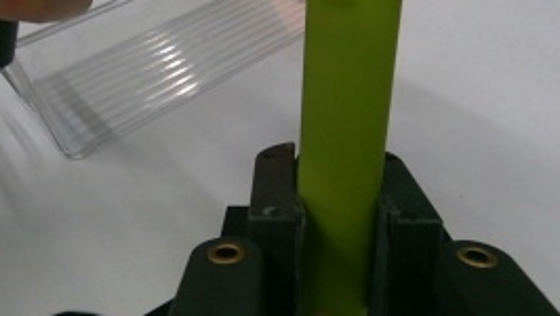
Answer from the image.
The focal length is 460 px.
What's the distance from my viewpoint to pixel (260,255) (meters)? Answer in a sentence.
Pixel (260,255) lies at roughly 0.071m from the camera.

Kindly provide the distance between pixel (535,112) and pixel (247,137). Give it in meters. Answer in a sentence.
In the real scene, pixel (535,112) and pixel (247,137) are separated by 0.155m, point to point.

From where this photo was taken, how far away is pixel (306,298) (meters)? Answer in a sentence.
Pixel (306,298) appears at a camera distance of 0.088m.

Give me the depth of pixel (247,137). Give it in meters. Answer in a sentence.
The range from the camera to pixel (247,137) is 0.252m.

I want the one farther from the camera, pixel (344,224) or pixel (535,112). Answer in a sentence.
Ranking pixel (344,224) and pixel (535,112) by depth, the farther comes out as pixel (535,112).

